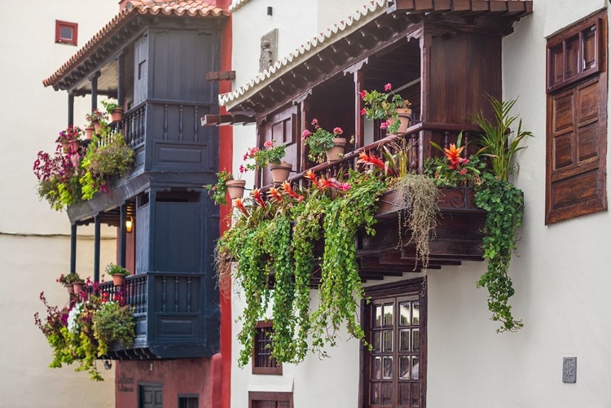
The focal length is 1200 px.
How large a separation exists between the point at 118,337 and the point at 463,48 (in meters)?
9.34

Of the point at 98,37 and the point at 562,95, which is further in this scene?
the point at 98,37

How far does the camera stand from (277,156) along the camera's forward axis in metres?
15.4

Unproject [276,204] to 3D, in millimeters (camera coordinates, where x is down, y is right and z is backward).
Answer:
(10, -359, -14953)

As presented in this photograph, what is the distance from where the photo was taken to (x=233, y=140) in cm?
2003

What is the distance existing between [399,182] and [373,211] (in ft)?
1.97

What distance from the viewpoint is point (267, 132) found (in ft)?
56.2

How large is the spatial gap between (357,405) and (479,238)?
4.21 m

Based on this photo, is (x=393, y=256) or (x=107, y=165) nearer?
(x=393, y=256)

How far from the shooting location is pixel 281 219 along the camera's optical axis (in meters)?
14.4

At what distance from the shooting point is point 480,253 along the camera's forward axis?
12.4m

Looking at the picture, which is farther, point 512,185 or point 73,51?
point 73,51

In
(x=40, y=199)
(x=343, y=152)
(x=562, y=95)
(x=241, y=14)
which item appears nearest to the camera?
(x=562, y=95)

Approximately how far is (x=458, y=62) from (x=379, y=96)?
917 mm

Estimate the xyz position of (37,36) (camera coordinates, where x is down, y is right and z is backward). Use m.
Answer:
(-3.60, -5.76, -25.83)

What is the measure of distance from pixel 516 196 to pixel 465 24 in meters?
1.92

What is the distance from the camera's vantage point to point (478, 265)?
43.0 feet

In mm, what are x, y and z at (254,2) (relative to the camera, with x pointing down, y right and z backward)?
(-3292, -830, -19625)

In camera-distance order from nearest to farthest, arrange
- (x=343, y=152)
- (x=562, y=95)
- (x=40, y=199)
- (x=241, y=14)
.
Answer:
(x=562, y=95) → (x=343, y=152) → (x=241, y=14) → (x=40, y=199)

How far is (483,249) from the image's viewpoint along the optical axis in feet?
40.9

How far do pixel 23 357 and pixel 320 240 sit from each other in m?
12.4

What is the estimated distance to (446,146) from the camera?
492 inches

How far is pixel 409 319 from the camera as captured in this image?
14.8m
